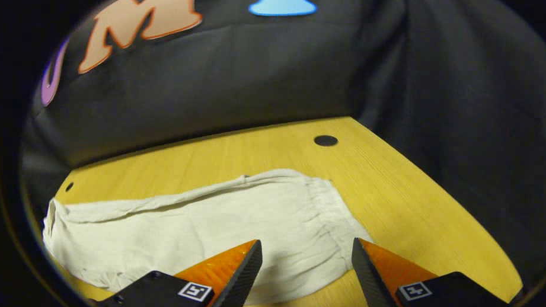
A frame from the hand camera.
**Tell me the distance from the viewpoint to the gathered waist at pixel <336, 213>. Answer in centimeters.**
20.3

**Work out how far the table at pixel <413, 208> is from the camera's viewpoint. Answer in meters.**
0.193

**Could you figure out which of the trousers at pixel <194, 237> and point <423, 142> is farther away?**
point <423, 142>

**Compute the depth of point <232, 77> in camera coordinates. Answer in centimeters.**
41.1

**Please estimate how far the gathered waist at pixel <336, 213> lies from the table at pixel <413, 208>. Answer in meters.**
0.113

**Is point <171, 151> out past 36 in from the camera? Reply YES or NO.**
NO.

